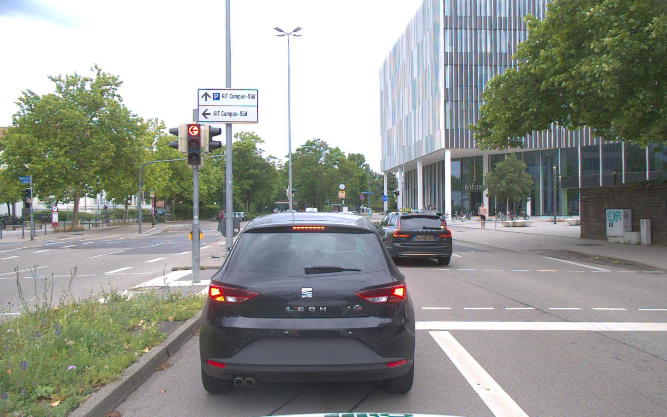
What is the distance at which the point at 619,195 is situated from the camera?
24.0 meters

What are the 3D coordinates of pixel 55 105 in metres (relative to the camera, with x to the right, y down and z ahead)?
(-20.99, -7.02, 41.55)

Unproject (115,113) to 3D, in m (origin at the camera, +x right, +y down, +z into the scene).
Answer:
(-17.04, -6.67, 42.77)

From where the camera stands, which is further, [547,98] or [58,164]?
[58,164]

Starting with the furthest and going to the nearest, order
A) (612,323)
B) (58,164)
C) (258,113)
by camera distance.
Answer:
1. (58,164)
2. (258,113)
3. (612,323)

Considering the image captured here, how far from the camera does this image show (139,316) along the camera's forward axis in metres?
7.02

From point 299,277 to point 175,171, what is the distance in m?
71.5

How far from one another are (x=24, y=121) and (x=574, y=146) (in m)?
56.8

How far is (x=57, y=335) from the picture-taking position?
5743 millimetres

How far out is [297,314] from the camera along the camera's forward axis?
13.1 feet

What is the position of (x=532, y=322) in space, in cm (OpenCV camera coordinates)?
(258, 150, 750)

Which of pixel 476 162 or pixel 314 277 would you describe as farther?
pixel 476 162

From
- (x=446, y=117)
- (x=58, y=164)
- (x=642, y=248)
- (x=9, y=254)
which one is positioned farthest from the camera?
(x=446, y=117)

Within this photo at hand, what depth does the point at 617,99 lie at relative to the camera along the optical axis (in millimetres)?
17076

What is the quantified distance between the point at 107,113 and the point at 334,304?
46.2 meters

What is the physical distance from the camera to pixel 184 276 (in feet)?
42.9

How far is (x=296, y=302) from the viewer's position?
3977 mm

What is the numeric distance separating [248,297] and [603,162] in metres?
67.3

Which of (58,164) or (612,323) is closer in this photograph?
(612,323)

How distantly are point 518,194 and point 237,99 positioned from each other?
39.1 m

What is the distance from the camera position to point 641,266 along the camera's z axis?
1604 centimetres

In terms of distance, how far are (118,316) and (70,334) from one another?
837 mm

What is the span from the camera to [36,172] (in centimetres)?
3910
